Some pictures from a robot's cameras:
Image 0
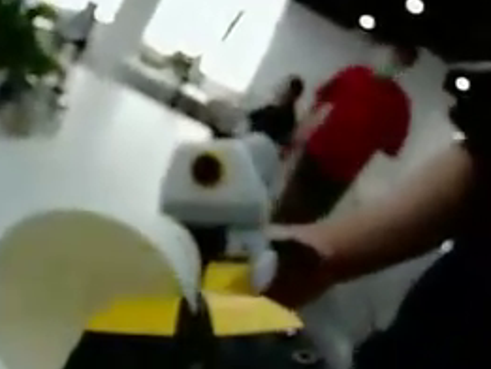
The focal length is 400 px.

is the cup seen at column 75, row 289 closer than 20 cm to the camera Yes.
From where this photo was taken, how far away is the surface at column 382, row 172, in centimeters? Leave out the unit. 498.5
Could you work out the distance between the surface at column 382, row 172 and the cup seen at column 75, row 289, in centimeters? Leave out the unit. 520.9
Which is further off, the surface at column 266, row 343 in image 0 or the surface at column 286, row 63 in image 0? surface at column 286, row 63 in image 0
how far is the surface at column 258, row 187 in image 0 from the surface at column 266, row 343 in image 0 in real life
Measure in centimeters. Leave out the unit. 20.6
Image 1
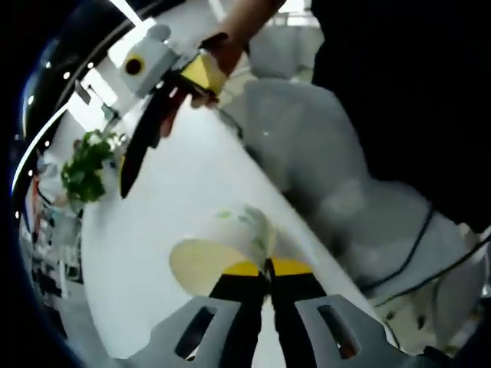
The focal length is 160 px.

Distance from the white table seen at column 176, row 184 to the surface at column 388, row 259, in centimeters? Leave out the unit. 47.4
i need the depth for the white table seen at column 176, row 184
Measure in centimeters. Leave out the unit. 38.9
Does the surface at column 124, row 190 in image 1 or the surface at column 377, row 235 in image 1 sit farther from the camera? surface at column 377, row 235 in image 1
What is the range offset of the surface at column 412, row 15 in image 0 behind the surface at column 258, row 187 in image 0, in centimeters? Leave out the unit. 411.7
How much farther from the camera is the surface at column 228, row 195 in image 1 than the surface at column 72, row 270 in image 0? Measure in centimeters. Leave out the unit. 21.9
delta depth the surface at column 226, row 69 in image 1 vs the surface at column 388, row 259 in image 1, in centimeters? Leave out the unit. 2.7
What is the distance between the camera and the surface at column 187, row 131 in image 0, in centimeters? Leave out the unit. 175.3
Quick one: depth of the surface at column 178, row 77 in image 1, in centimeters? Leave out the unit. 14.0
